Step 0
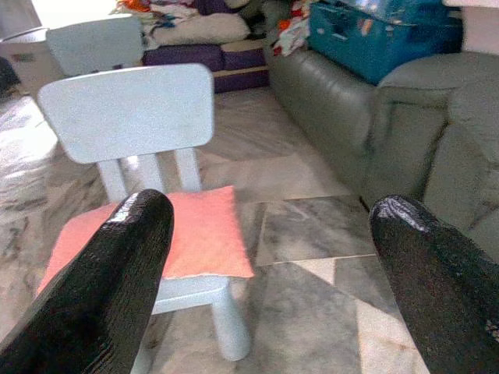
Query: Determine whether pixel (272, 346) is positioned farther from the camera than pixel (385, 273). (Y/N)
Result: Y.
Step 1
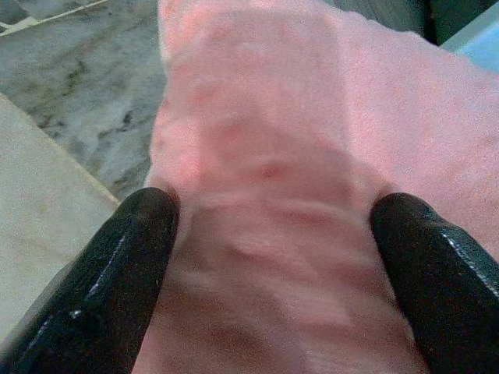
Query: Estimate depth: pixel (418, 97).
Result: Somewhere near 4.7 inches.
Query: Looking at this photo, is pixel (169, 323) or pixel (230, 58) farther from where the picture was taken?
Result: Looks like pixel (230, 58).
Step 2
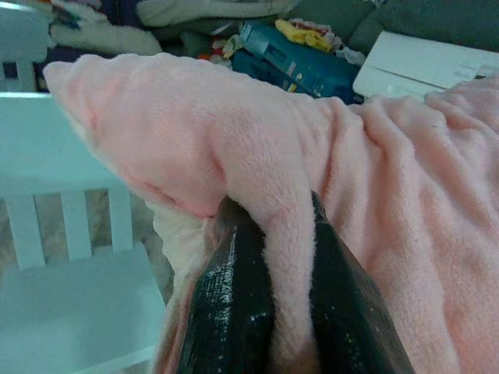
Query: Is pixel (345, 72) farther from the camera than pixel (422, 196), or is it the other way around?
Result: My answer is pixel (345, 72).
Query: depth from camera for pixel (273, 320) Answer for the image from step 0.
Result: That's 34.4 inches.
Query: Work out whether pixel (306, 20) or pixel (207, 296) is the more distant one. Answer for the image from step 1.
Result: That would be pixel (306, 20).
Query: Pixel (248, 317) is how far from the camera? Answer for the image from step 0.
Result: It's 34.9 inches away.
